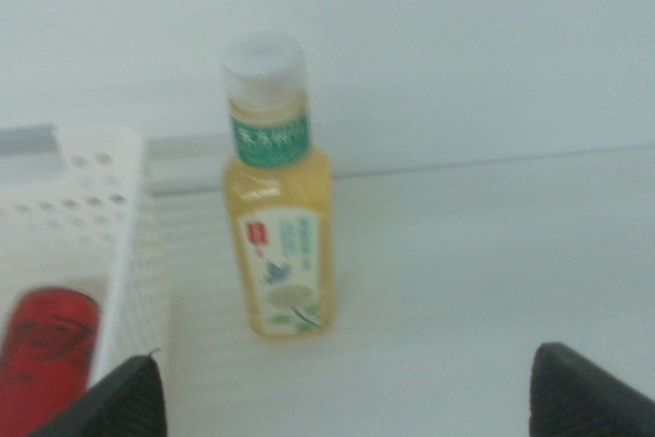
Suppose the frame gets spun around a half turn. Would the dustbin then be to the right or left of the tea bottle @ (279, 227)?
Right
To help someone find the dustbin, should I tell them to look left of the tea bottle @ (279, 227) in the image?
Yes
